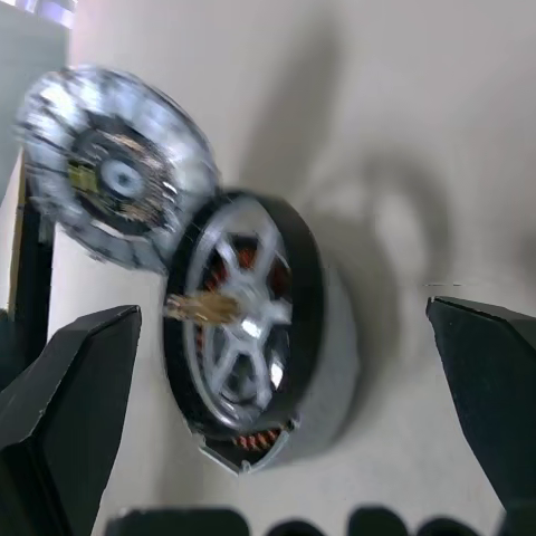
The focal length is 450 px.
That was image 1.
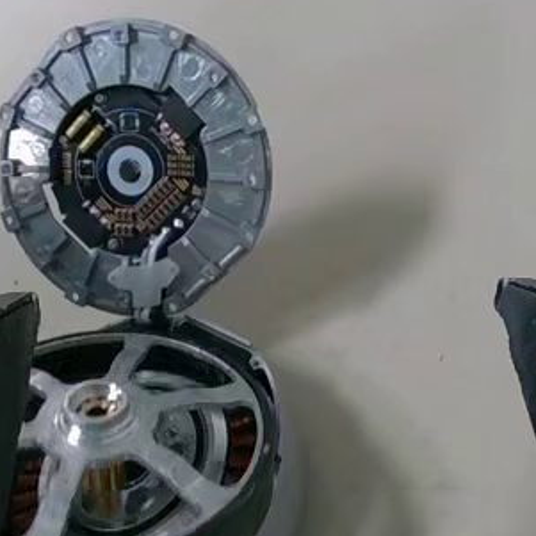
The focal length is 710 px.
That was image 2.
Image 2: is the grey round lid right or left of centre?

left

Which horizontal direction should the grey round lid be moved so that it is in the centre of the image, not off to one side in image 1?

right

